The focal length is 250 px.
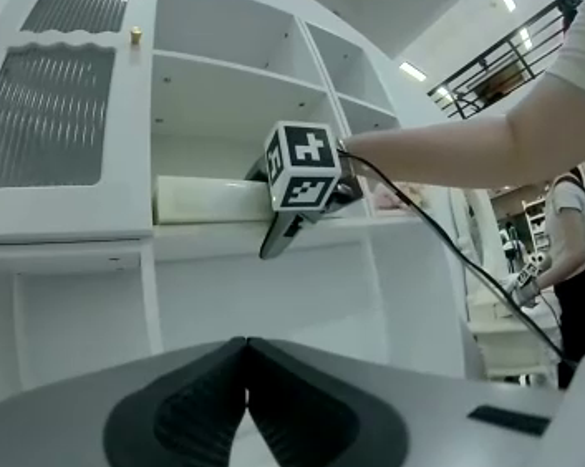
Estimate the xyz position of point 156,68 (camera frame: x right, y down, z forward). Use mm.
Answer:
(-228, -292, 340)

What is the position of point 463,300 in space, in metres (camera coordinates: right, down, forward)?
(0.874, 0.344, 1.190)

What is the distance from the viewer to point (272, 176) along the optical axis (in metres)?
0.30

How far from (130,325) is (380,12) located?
228.02 inches

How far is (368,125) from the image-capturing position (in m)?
0.70

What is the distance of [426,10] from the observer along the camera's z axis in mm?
3656

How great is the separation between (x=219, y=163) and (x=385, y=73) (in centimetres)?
141.4

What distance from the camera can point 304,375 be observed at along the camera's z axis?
81mm

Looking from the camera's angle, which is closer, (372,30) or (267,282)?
(267,282)

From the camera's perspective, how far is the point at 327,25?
1.22m

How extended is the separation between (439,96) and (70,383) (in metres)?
6.05

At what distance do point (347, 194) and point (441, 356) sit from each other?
59.2 centimetres

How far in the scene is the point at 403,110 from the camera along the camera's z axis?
4.475 feet

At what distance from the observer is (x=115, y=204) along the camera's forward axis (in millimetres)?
232

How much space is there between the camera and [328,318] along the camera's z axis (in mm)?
678

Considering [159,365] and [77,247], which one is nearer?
[159,365]

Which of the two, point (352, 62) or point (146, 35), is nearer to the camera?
point (146, 35)

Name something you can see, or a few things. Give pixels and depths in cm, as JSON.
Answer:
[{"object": "slab", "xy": [209, 196], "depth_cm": 30.4}]
